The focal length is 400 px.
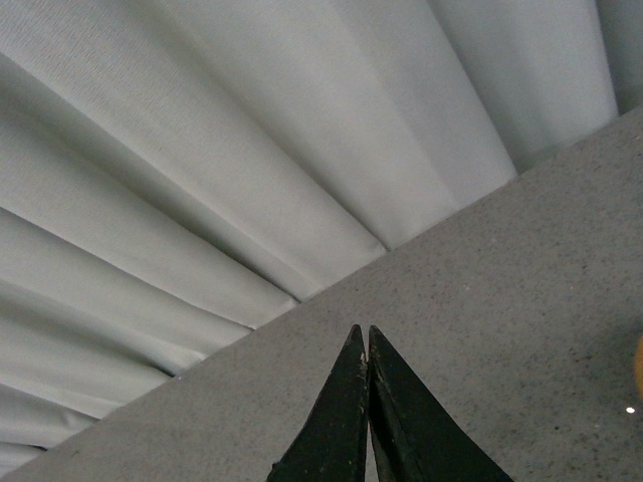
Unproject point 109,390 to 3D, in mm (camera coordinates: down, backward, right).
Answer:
(224, -613, -330)

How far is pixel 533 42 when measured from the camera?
346 mm

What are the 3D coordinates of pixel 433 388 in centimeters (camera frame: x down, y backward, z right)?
(13.0, -36.4, 10.2)

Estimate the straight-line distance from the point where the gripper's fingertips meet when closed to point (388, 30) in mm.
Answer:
275

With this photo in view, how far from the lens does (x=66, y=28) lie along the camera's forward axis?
25.9cm

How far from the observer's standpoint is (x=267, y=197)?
1.272 feet

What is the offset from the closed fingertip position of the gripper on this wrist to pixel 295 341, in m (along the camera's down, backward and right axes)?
(0.098, -0.399, -0.041)

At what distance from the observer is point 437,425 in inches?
2.60

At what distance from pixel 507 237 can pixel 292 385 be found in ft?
0.943

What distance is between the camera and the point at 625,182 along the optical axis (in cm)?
35.2

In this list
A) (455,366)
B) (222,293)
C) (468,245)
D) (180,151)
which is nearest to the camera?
(180,151)

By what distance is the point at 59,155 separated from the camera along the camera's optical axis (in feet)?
1.135

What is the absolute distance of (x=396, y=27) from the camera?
0.300 meters

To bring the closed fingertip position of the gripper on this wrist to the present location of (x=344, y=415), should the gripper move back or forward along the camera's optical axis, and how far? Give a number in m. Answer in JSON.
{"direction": "back", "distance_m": 0.033}

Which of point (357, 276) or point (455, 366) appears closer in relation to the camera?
point (455, 366)

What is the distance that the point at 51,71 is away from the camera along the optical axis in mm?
271

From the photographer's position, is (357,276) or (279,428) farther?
(357,276)

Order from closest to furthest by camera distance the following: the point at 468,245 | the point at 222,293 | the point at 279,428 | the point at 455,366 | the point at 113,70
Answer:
1. the point at 113,70
2. the point at 455,366
3. the point at 468,245
4. the point at 279,428
5. the point at 222,293

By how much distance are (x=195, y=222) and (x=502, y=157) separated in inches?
13.22

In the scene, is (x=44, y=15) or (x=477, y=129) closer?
(x=44, y=15)

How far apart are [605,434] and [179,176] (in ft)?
1.245

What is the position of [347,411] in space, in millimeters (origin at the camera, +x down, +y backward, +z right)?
(29, -69, 4)

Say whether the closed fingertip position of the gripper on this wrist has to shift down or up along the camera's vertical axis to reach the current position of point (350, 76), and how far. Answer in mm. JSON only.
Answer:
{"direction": "up", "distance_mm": 161}

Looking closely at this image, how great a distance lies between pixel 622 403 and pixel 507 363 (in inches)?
3.14

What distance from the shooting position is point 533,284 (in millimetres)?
355

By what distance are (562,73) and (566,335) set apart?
0.778 feet

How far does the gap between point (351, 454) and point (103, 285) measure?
0.461m
